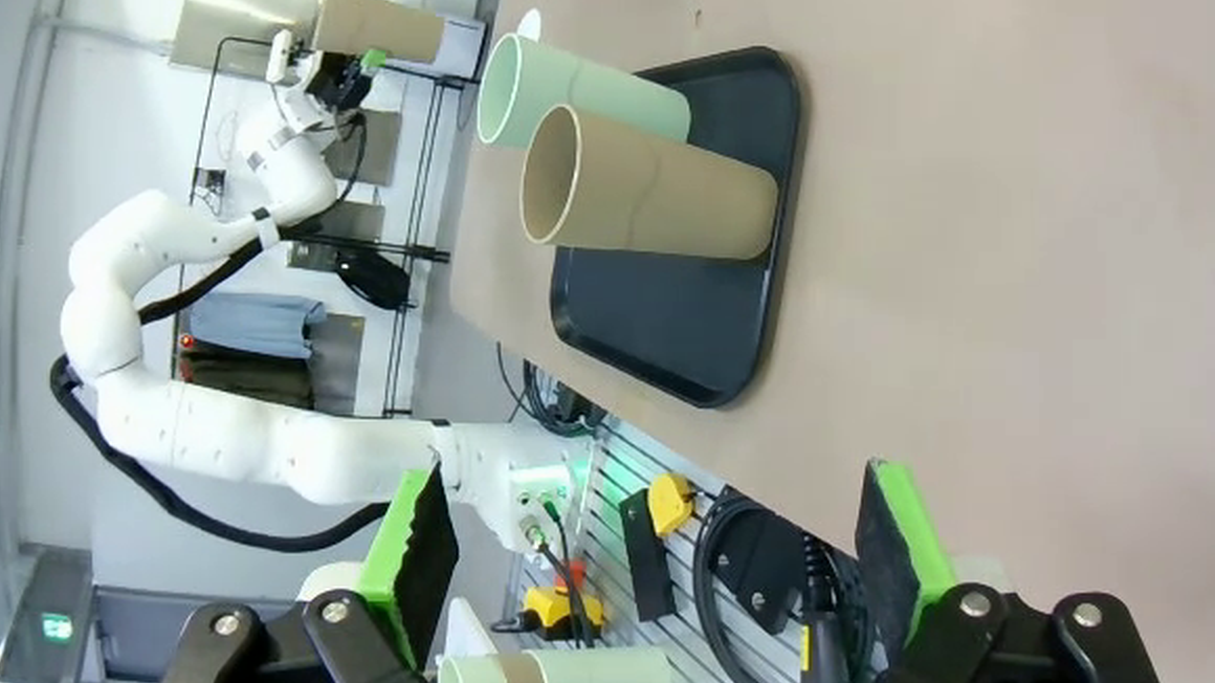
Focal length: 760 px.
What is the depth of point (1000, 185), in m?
0.361
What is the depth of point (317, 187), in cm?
104.3
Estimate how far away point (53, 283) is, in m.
3.250
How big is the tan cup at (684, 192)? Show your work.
Real size ≈ 16.8 cm
Edges: (525, 170), (776, 205)
Size in the image = sqrt((776 - 525)^2 + (205 - 170)^2) = 253 px
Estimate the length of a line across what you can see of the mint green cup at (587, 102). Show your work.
Real size ≈ 17.0 cm
Edges: (483, 85), (690, 120)
Size in the image = sqrt((690 - 483)^2 + (120 - 85)^2) = 210 px
